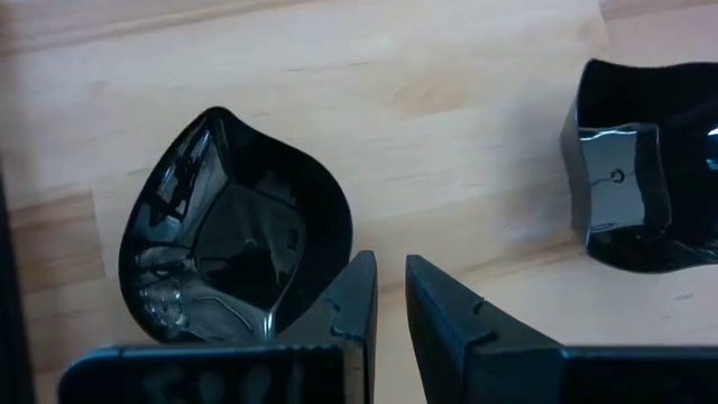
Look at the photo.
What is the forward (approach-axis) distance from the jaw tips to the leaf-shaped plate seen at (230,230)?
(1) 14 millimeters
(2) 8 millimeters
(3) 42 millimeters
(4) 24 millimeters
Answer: (3) 42 millimeters
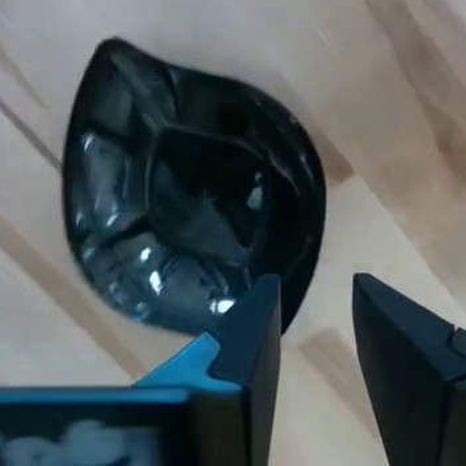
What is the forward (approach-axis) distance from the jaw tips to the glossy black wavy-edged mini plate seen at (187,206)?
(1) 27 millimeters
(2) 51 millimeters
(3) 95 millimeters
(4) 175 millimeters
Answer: (2) 51 millimeters
